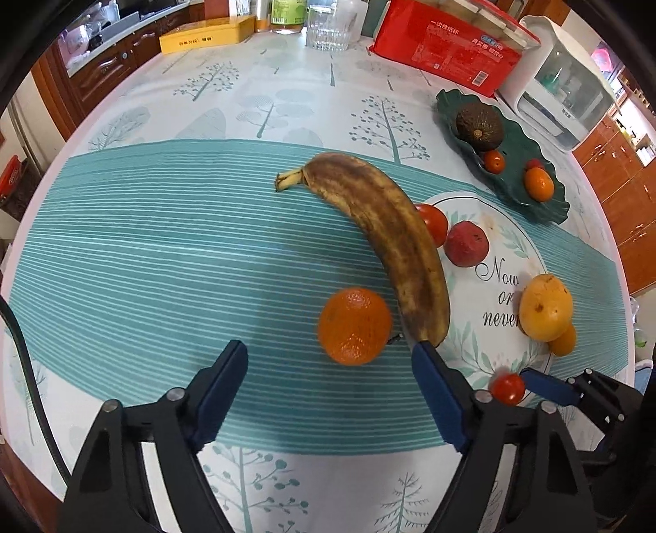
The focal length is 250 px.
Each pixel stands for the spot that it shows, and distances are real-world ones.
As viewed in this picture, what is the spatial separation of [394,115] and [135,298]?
306mm

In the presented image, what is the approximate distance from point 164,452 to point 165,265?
0.132 metres

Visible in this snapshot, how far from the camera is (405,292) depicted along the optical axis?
0.135 metres

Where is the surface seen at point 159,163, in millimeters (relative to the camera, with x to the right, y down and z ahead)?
(-148, -102, 171)

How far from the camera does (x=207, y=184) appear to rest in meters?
0.170

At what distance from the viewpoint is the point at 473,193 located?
21.2cm

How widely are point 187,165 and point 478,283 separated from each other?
0.259 metres

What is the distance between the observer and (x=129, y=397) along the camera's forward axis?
0.110 meters

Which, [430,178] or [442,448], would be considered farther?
[430,178]

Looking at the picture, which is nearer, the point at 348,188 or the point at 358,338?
the point at 358,338

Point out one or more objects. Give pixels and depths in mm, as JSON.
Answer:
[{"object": "striped tablecloth", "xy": [164, 253], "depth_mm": 146}]

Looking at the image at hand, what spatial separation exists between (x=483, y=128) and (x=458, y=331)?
0.683 feet

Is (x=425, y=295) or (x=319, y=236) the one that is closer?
(x=425, y=295)

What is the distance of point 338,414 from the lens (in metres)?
0.131

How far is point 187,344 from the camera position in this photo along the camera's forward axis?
131 mm

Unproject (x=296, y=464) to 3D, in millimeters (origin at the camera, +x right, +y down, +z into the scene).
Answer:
(-18, 108, 116)

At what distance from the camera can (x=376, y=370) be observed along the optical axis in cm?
14.3

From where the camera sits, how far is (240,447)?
11.5 centimetres
